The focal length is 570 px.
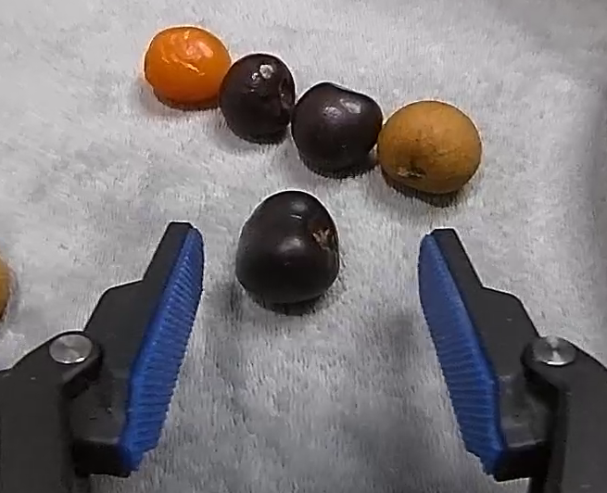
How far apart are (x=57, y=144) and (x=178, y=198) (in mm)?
49

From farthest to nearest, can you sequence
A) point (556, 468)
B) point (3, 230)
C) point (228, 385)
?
point (3, 230) > point (228, 385) > point (556, 468)

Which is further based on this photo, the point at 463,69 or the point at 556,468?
the point at 463,69

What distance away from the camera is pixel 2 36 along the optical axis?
0.199 meters

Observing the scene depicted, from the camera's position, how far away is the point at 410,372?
5.31 inches

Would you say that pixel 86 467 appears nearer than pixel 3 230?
Yes

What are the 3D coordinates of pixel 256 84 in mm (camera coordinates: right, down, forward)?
(-14, -46, 158)

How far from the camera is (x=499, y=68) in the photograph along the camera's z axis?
0.171 m

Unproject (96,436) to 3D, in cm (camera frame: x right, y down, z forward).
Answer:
(-2.8, 2.8, 7.3)

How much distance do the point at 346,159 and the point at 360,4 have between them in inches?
2.82

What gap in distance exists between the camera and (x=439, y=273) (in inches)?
4.19

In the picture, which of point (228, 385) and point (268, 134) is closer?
point (228, 385)

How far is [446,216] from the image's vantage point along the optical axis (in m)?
0.153

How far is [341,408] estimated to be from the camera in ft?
0.433

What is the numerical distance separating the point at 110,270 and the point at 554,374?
117 mm

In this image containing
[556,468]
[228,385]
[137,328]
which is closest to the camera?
[556,468]

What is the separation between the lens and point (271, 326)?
143 millimetres

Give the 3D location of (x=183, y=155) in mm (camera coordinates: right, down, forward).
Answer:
(-36, -27, 168)

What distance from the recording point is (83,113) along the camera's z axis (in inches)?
7.01

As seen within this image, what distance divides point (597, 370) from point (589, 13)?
158 millimetres

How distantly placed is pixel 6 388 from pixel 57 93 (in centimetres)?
13.9

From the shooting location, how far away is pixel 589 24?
0.177 meters

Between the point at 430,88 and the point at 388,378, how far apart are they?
91mm
